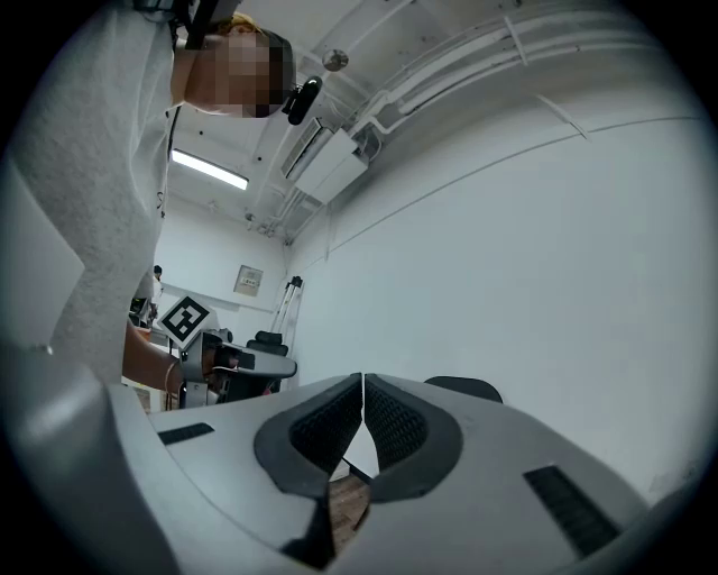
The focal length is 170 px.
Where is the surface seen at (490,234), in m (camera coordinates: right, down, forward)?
(0.677, -0.292, 0.749)

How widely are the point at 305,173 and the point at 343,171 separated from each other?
0.456m

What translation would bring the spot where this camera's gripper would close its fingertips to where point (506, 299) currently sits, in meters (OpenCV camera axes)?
(0.660, -0.008, 0.528)

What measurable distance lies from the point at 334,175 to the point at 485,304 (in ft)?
6.391

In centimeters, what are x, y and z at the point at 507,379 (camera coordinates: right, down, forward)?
(61.4, 38.1, 53.8)

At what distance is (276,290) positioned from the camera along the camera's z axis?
3156 millimetres

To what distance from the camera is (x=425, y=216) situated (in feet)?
3.650

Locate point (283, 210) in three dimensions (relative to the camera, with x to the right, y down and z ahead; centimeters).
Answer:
(-137.8, -136.7, 263.3)

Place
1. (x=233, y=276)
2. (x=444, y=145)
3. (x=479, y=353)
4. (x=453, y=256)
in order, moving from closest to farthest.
(x=479, y=353) → (x=453, y=256) → (x=444, y=145) → (x=233, y=276)

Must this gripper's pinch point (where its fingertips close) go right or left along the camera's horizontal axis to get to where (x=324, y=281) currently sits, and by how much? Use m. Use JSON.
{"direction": "left", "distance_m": 0.432}

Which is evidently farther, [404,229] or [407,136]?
[407,136]

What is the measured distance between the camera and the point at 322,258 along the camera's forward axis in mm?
2140

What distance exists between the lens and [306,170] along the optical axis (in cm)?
165.9

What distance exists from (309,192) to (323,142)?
0.701 m

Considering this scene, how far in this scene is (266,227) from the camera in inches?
118.67

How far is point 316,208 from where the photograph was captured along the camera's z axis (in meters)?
2.621

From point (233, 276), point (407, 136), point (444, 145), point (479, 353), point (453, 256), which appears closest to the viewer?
point (479, 353)

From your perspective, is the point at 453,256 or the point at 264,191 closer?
the point at 453,256

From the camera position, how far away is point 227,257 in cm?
265.8

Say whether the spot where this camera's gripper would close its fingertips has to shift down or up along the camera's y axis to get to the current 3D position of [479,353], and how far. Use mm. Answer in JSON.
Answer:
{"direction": "down", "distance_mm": 241}

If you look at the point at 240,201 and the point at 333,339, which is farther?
the point at 240,201

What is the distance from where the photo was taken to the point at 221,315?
2478 mm

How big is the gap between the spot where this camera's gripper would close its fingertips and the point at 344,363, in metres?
1.318

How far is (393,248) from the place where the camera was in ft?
4.152

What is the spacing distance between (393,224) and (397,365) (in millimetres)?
1072

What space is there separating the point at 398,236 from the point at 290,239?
2.907m

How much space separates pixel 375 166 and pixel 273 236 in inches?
100.87
